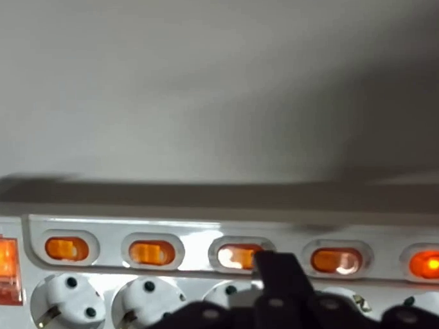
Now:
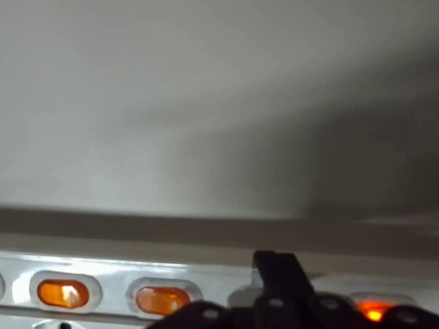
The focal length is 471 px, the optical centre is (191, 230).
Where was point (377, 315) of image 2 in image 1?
[436, 263]
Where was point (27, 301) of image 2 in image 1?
[120, 260]
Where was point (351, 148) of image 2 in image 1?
[407, 115]
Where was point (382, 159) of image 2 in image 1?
[436, 124]
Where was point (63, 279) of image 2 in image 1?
[151, 239]
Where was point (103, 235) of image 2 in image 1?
[179, 204]
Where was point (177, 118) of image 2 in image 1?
[246, 95]
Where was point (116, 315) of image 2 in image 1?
[199, 271]
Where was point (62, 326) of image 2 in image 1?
[146, 285]
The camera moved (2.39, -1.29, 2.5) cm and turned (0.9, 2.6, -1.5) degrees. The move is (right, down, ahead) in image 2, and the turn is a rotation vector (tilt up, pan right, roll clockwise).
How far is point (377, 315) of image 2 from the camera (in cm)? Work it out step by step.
In image 1: (436, 263)
Lens distortion: small
Without the rotation = (436, 263) rotated by (-0.9, -2.6, 1.5) degrees = (409, 276)
Disparity in y = 276 - 315 = -39 px
Pixels from centre = 276 - 230 = 46 px
Depth = (focal length × move down - pixels from centre × move ahead) / disparity = (471 × (-1.29) - 46 × 2.5) / (-39) = (-607.59 - 115) / (-39) = -722.59 / (-39) = 18.5 cm
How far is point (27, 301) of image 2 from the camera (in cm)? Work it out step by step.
In image 1: (120, 260)
Lens distortion: small
Without the rotation = (120, 260) rotated by (-0.9, -2.6, 1.5) degrees = (97, 266)
Disparity in x = 97 - 27 = 70 px
Pixels from centre = 97 - 191 = -94 px
Depth = (focal length × move right - pixels from centre × move ahead) / disparity = (471 × 2.39 - (-94) × 2.5) / 70 = (1125.69 - (-235)) / 70 = 1360.69 / 70 = 19.4 cm
